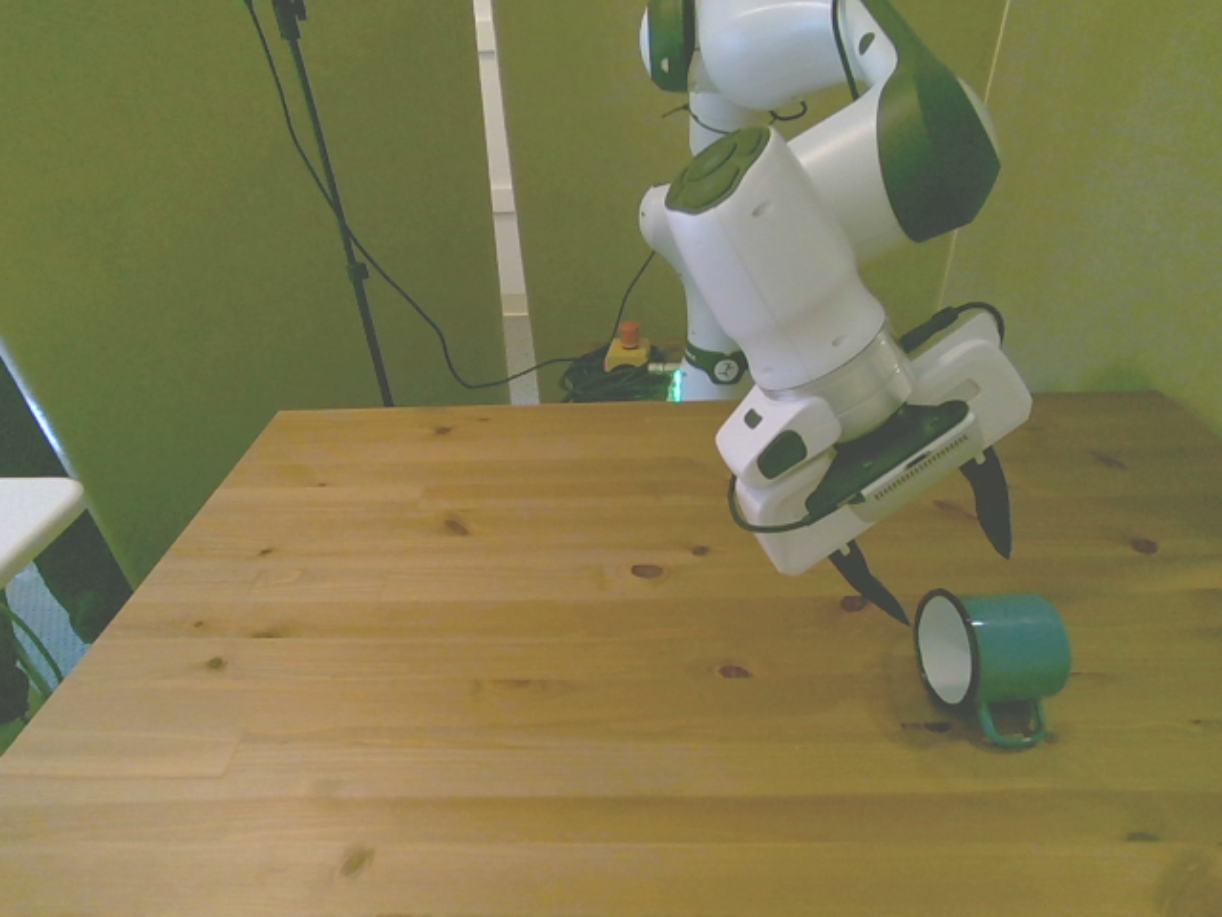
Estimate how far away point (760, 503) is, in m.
0.472
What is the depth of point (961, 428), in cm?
48.2
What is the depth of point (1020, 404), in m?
0.481
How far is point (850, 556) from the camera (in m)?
0.514
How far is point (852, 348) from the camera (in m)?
0.424
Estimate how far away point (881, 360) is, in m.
0.432
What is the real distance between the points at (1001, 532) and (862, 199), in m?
0.254
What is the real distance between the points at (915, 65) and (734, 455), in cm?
25.0
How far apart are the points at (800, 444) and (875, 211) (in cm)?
14.4
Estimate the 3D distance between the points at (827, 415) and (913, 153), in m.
0.153
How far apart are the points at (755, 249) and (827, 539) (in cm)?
20.5
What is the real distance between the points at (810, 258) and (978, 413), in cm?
17.0
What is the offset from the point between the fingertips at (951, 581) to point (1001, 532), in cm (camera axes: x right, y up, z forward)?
2.4, 3.9, -2.3
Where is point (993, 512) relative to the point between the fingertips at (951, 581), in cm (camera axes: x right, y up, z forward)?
1.5, 5.3, -3.0
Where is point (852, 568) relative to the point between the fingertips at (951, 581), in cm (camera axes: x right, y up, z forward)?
-8.3, 1.4, -3.1
